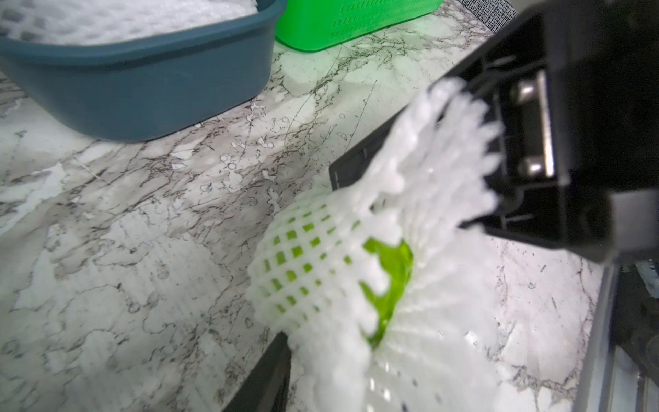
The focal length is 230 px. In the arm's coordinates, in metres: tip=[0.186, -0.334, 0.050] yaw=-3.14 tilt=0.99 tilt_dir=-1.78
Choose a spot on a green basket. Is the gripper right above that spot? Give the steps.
Green basket: at (316, 24)
Spot straight below the gripper: (315, 340)
Error right in the image ≈ -0.017 m
Error up in the image ≈ 0.226 m
Image right, in the arm's axes = (cos(yaw), sin(yaw)) = (cos(-3.14), sin(-3.14)) = (-1.000, -0.002)
Image up, in the arm's axes = (-sin(yaw), cos(yaw)) = (0.002, -1.000)
Move = error right * image right + error up * image up = -0.017 * (-1.000, -0.002) + 0.226 * (0.002, -1.000) = (0.017, -0.226) m
Target = tip + move = (0.186, -0.334) + (0.017, -0.226) = (0.203, -0.560) m
Distance to move = sqrt(0.017^2 + (-0.226)^2) = 0.227 m
Lined up (within 0.02 m)? 0.227 >= 0.02, so no
